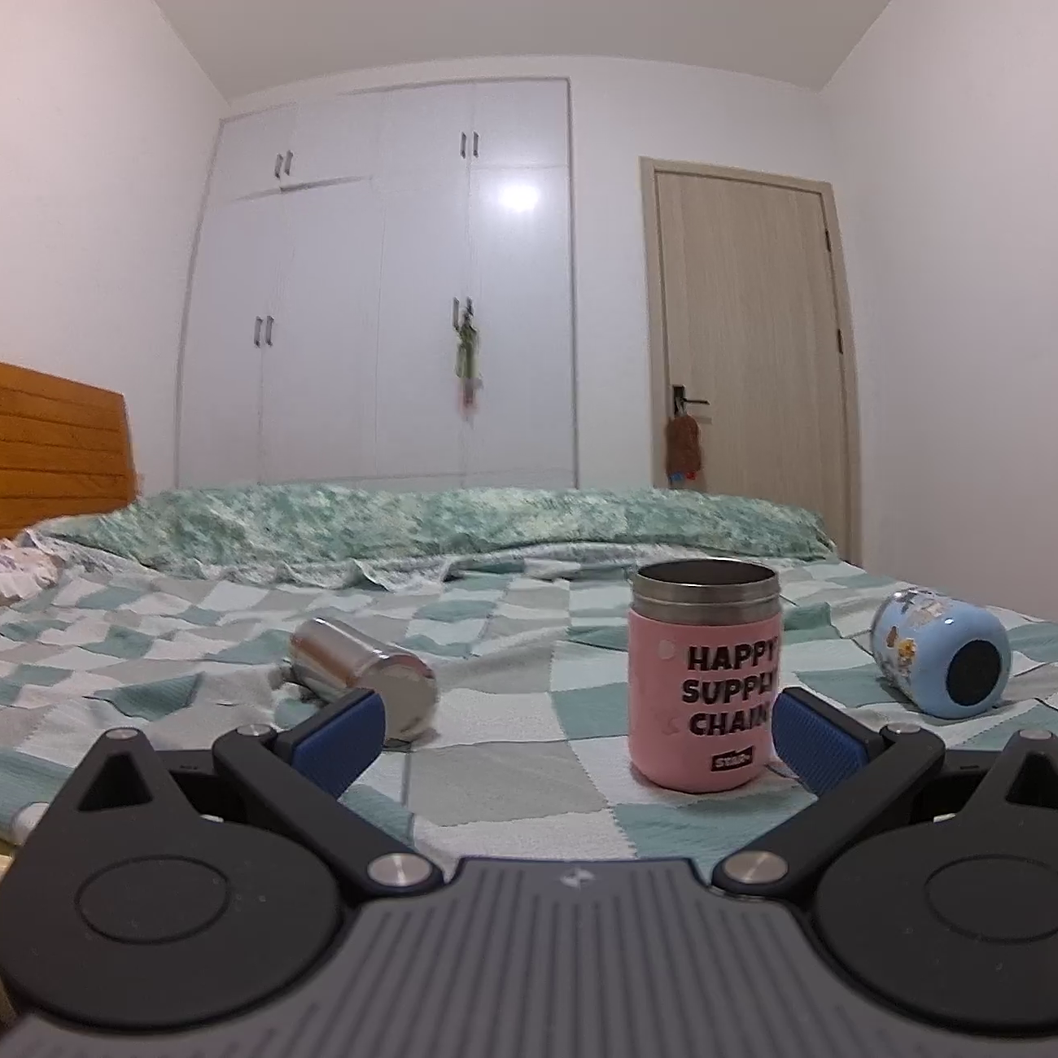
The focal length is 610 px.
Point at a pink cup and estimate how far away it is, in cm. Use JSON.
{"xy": [701, 684], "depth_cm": 27.8}
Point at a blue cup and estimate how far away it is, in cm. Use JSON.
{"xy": [942, 651], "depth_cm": 33.8}
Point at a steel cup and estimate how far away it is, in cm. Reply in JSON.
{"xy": [362, 671], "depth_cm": 36.0}
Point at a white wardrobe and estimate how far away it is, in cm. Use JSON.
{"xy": [388, 285], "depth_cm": 222.0}
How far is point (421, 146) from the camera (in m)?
2.183
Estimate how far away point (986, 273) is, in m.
1.514
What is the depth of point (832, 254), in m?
2.356
